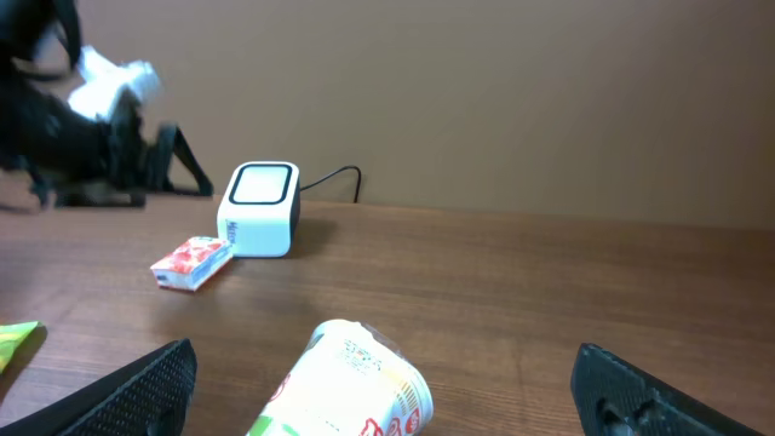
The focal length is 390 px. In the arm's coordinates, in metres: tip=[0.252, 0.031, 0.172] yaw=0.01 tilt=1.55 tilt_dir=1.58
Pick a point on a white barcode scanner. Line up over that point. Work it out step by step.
White barcode scanner: at (259, 210)
Spot straight below the gripper: below the picture
Gap right in the picture ≈ -0.153 m
Gap up in the picture ≈ 0.365 m
Picture right, in the arm's axes = (cos(yaw), sin(yaw)) = (cos(0.01), sin(0.01)) = (1.000, 0.010)
Picture up, in the arm's axes = (-sin(yaw), cos(yaw)) = (-0.010, 1.000)
Move = gap right × picture right + gap up × picture up = -0.153 × (1.000, 0.010) + 0.365 × (-0.010, 1.000) = (-0.157, 0.363) m
Target = tip + move = (0.252, 0.031) + (-0.157, 0.363) = (0.095, 0.394) m
Distance to move = √((-0.157)² + 0.363²) = 0.395 m
Lined up before the move (within 0.02 m)? 0.395 ≥ 0.02, so no
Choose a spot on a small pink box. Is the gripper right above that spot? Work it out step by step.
Small pink box: at (189, 265)
Spot straight below the gripper: below the picture
Gap right in the picture ≈ -0.212 m
Gap up in the picture ≈ 0.289 m
Picture right, in the arm's axes = (cos(yaw), sin(yaw)) = (cos(0.01), sin(0.01)) = (1.000, 0.010)
Picture up, in the arm's axes = (-sin(yaw), cos(yaw)) = (-0.010, 1.000)
Move = gap right × picture right + gap up × picture up = -0.212 × (1.000, 0.010) + 0.289 × (-0.010, 1.000) = (-0.215, 0.287) m
Target = tip + move = (0.252, 0.031) + (-0.215, 0.287) = (0.037, 0.318) m
Distance to move = √((-0.215)² + 0.287²) = 0.359 m
Lined up (within 0.02 m)? 0.359 ≥ 0.02, so no
